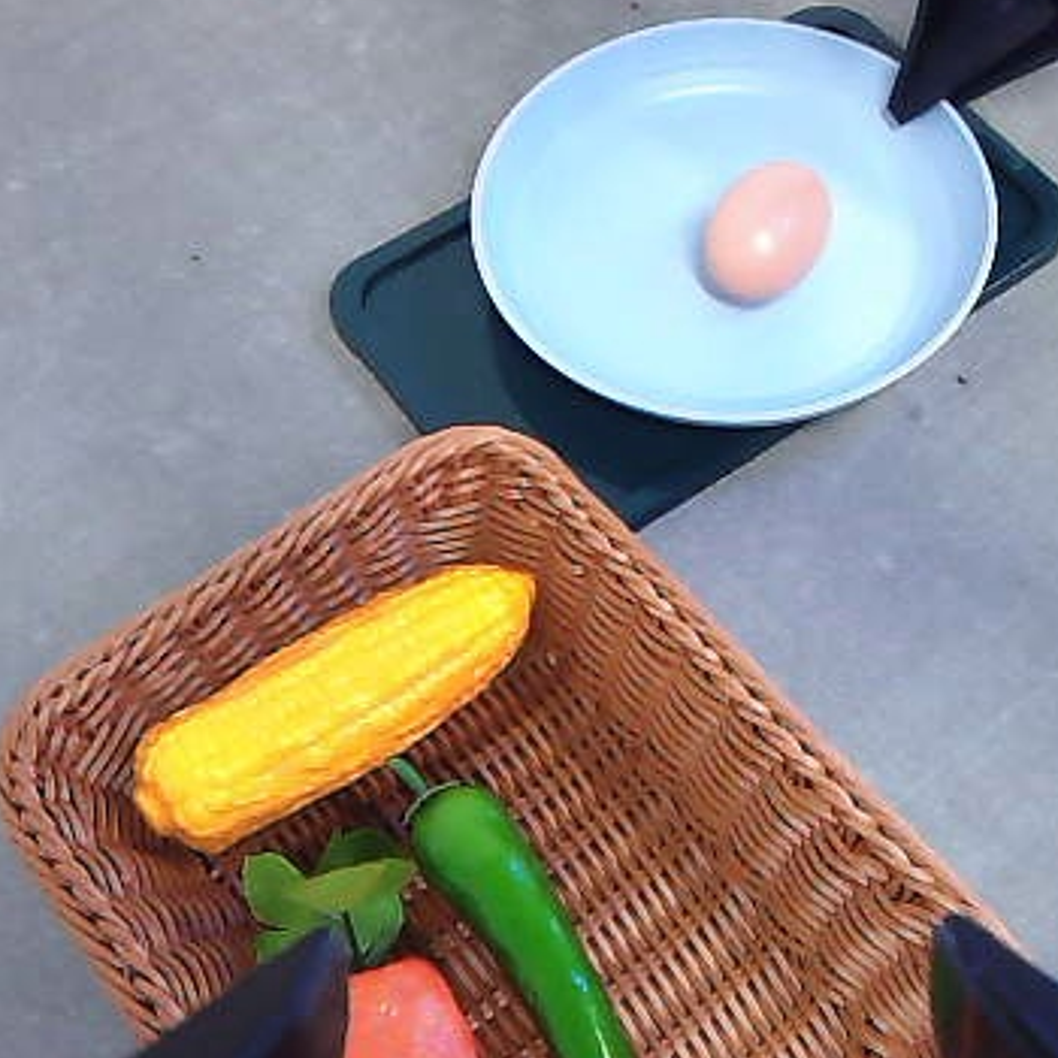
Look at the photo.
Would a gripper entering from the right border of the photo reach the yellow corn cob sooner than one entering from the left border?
no

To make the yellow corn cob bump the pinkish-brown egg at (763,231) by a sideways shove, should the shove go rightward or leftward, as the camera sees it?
rightward

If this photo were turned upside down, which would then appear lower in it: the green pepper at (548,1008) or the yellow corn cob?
the yellow corn cob

